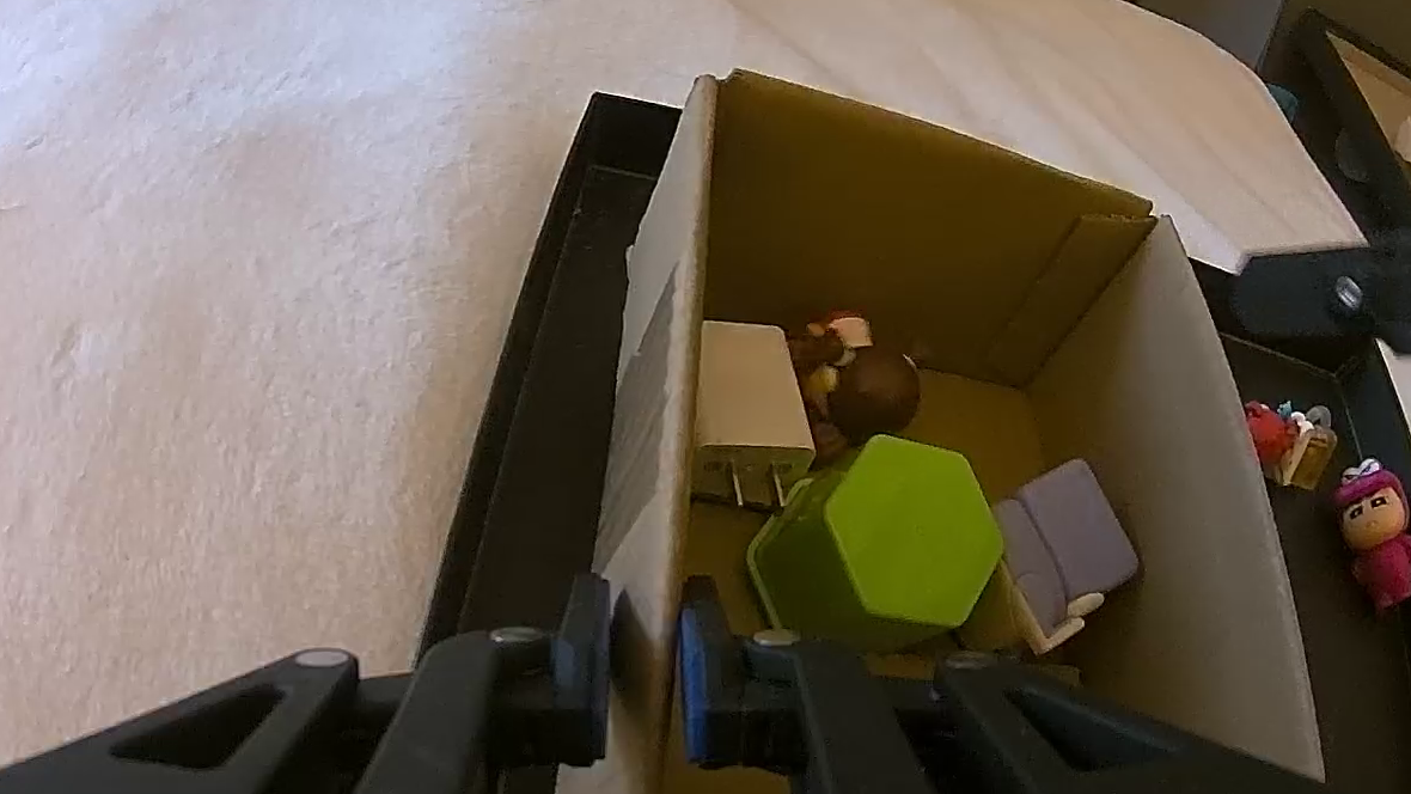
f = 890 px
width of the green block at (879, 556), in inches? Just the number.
2.6
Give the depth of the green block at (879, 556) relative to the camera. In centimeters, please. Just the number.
20.9
